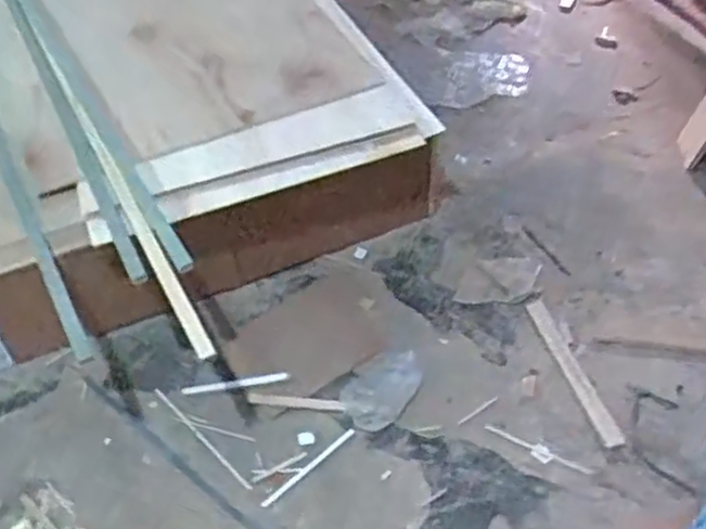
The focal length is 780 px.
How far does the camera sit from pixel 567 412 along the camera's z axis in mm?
1751

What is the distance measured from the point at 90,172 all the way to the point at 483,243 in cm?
101.7

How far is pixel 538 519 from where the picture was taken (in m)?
1.585

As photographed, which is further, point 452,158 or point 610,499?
point 452,158

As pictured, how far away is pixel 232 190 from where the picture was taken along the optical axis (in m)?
1.798

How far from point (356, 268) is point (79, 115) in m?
0.806

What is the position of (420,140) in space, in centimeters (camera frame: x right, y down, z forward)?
(15.7, -29.2, 184.9)

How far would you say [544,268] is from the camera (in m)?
2.040

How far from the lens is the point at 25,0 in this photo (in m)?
2.551

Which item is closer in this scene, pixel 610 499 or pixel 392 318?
pixel 610 499

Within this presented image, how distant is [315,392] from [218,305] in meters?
0.358

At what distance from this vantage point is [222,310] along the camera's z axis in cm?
197.7

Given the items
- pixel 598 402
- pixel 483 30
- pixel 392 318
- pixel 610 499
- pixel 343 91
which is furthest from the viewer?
pixel 483 30

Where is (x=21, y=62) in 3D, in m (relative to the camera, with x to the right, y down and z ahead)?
(-0.925, -0.564, 2.129)

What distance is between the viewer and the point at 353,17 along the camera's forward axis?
2.351 metres

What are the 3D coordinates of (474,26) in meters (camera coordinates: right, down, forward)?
(0.405, -0.798, 2.647)

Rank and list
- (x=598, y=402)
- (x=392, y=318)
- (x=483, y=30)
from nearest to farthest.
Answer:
(x=598, y=402) < (x=392, y=318) < (x=483, y=30)

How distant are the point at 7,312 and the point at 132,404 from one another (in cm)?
37.8

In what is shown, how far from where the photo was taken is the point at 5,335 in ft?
6.137

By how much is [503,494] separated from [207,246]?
897 millimetres

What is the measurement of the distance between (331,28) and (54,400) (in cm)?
126.4

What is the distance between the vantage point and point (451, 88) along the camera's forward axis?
2.501 metres

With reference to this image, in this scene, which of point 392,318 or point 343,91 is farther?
point 343,91
